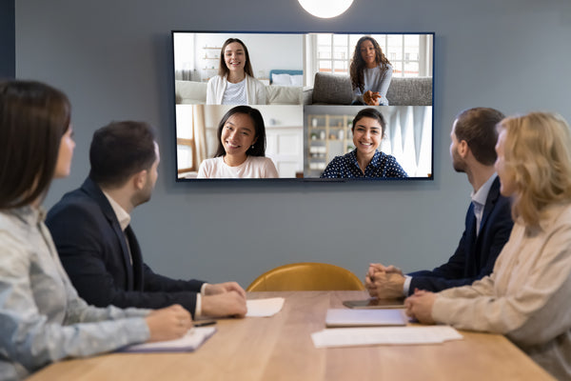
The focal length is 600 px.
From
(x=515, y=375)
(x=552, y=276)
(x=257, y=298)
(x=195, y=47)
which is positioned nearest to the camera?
(x=515, y=375)

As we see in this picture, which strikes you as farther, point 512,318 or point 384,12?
point 384,12

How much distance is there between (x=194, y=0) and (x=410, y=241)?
2315 millimetres

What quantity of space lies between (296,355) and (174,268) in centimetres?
286

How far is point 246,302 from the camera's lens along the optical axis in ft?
7.73

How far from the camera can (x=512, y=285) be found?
1903mm

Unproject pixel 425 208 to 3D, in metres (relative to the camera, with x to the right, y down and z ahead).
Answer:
(1.02, 0.13, 4.32)

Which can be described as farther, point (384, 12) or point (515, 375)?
point (384, 12)

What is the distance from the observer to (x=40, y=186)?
1.55 metres

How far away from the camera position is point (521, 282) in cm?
186

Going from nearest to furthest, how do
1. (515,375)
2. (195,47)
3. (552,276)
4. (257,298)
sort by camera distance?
(515,375)
(552,276)
(257,298)
(195,47)

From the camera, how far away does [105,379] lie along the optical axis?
1.40 metres

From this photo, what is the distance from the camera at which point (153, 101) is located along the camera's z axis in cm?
428

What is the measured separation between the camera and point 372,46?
4.18 metres

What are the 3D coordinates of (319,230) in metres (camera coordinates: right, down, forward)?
(0.24, 0.29, 4.33)

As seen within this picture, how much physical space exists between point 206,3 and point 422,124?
5.74ft

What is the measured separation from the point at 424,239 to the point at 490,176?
1724 mm

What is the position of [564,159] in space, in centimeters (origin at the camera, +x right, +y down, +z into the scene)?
(89, -10, 191)

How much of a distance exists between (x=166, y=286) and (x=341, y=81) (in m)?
2.23

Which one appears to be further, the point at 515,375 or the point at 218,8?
the point at 218,8

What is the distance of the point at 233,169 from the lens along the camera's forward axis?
4.23 m

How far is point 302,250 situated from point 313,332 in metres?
2.48

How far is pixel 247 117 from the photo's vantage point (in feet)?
13.7
